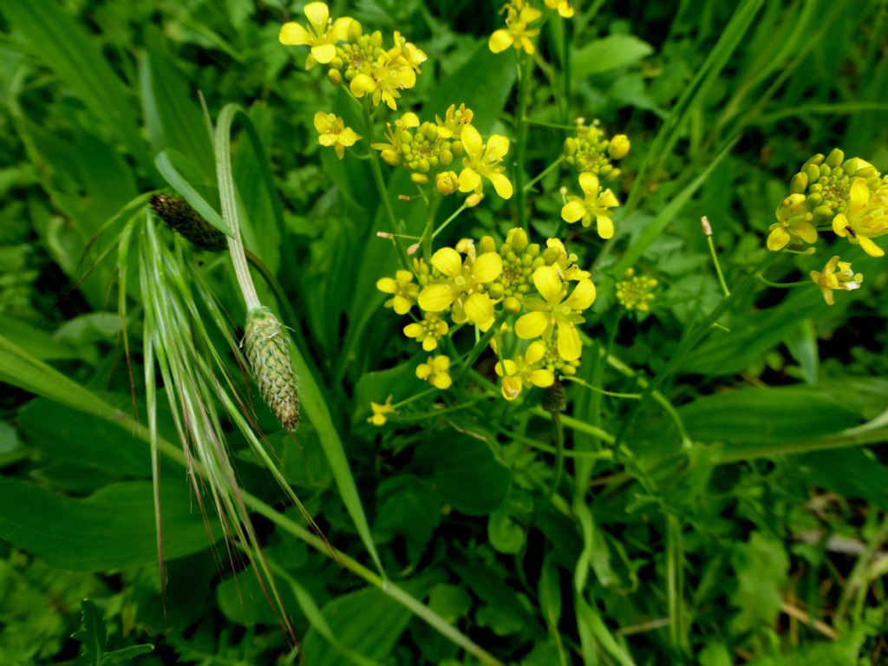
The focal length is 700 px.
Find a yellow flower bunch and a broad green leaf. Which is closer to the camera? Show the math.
Yellow flower bunch: at (503, 301), depth ~ 13.9 cm
Broad green leaf: at (764, 416), depth ~ 22.5 cm
Depths: 13.9 < 22.5
Answer: yellow flower bunch
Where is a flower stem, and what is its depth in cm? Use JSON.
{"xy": [522, 140], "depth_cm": 17.6}
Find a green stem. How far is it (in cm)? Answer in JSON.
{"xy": [693, 342], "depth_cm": 15.8}
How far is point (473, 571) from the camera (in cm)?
23.1
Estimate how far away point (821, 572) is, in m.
0.263
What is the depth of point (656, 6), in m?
0.324
